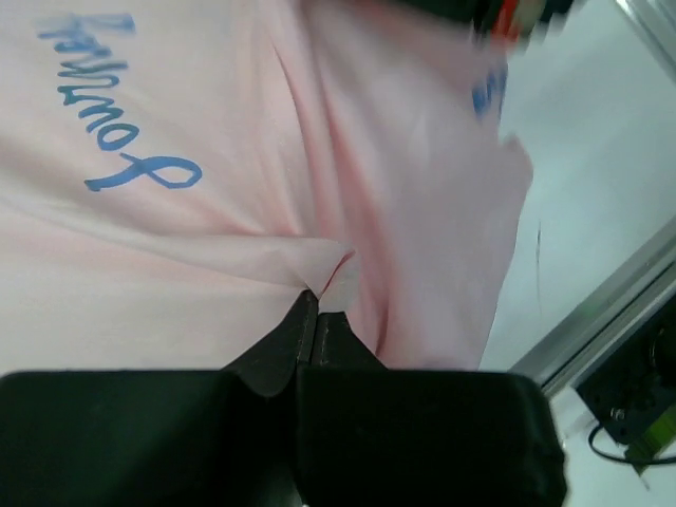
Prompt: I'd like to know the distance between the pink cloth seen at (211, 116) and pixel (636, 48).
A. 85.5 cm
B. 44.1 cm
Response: B

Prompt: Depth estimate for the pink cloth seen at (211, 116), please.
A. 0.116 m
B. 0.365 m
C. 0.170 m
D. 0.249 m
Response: D

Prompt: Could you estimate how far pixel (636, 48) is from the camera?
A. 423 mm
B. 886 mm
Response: A

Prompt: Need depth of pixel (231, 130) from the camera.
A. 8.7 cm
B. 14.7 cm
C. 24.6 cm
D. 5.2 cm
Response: C

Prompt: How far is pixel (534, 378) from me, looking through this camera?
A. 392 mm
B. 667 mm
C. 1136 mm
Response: A

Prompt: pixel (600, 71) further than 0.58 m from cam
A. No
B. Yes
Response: A

